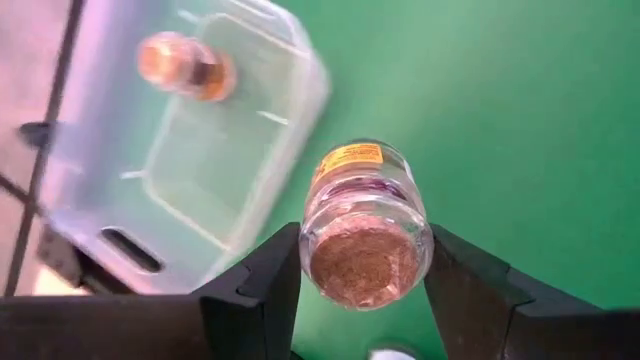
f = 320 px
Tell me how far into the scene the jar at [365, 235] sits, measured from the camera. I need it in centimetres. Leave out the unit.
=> 9.2
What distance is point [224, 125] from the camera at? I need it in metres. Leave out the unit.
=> 0.274
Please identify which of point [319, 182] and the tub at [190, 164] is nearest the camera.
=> point [319, 182]
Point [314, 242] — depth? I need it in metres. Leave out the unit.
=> 0.096
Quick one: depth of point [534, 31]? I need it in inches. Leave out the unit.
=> 7.9
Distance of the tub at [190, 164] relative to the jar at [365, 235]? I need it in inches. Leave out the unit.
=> 9.4
